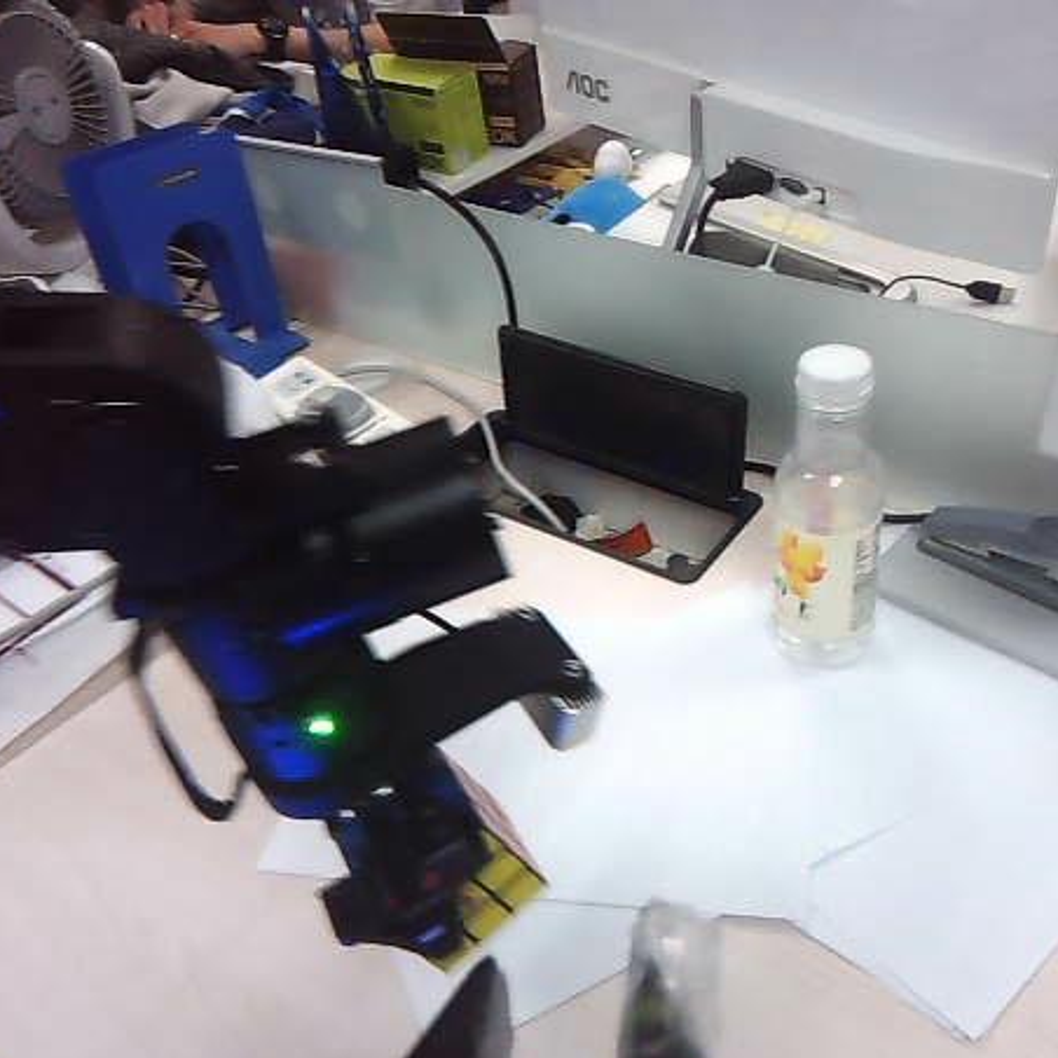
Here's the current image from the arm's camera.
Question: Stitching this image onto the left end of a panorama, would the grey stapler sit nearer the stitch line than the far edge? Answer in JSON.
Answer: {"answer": "yes"}

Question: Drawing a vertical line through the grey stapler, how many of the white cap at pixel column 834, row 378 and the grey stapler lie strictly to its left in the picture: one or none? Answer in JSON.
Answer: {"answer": "one"}

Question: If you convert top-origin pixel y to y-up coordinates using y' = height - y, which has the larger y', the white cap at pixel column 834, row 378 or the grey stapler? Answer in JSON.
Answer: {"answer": "the white cap"}

